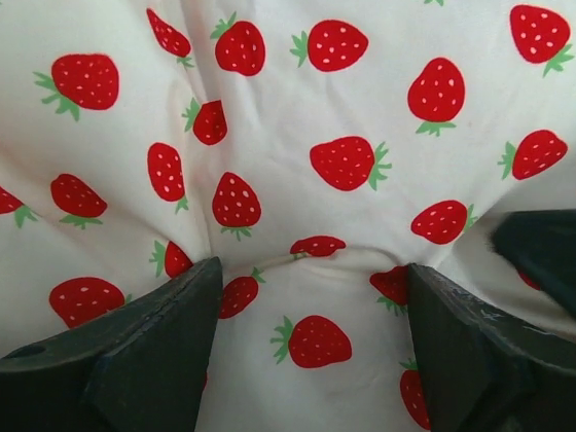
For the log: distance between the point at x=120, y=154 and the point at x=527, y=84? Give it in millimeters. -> roughly 115 mm
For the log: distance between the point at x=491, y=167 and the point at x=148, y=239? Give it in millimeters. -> roughly 102 mm
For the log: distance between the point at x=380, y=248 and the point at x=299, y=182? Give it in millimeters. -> roughly 32 mm
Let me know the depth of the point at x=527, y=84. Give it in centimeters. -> roughly 12.0 cm
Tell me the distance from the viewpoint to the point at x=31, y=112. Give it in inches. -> roughly 4.7 in
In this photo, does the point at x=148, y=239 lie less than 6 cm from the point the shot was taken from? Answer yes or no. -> no
